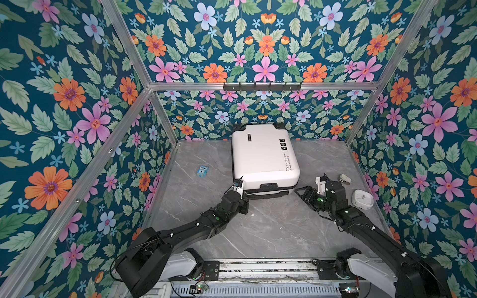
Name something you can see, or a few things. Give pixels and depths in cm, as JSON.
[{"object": "black hook rack", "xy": [239, 87], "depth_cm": 92.9}, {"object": "small teal owl toy", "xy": [202, 171], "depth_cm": 104.9}, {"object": "aluminium mounting rail", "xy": [229, 270], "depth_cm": 76.5}]
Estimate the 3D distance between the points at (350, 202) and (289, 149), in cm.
42.1
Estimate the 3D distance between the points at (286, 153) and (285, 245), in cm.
42.4
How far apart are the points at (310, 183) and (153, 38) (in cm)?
102.5
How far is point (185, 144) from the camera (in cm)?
122.3
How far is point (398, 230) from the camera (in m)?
0.86
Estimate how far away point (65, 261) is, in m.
0.55
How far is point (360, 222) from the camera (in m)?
0.57
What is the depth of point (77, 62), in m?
0.59
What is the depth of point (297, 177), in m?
0.84
